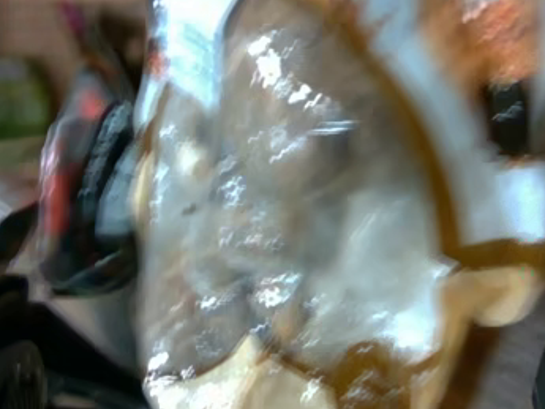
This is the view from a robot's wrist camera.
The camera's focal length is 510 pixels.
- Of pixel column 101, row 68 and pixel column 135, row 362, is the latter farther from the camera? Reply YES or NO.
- YES.
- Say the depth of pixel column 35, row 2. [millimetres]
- About 284 millimeters.
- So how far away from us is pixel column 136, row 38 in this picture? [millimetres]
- About 200 millimeters.
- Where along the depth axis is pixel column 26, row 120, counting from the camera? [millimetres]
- About 276 millimeters.
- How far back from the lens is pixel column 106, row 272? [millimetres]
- About 227 millimeters.
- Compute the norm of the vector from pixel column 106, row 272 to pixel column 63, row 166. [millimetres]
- About 52 millimeters.
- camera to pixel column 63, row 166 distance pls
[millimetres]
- About 201 millimeters.
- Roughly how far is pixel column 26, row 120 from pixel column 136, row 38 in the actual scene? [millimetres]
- About 111 millimeters.
